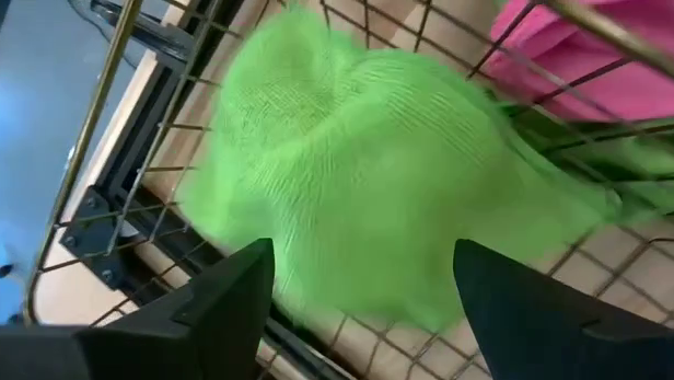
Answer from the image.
Question: Can you estimate how far the lime green towel at pixel (379,183) is from the surface at (188,294)? (in inches) Round it.
Answer: 4 inches

Question: Can you estimate how far the surface at (548,149) is from the surface at (632,295)? (in inches) Round it.
Answer: 5 inches

Question: Can you estimate how far the surface at (394,326) is from the surface at (501,335)? (in inches) Round it.
Answer: 7 inches

Question: Can you estimate how far the surface at (498,161) is from the surface at (380,44)? (in inches) Round it.
Answer: 5 inches

Question: please estimate depth for the surface at (632,295)
(in inches) Round it.
Answer: 8 inches

Question: Could you estimate how far the lime green towel at pixel (379,183) is from the camera? (in inches) Round it.
Answer: 6 inches

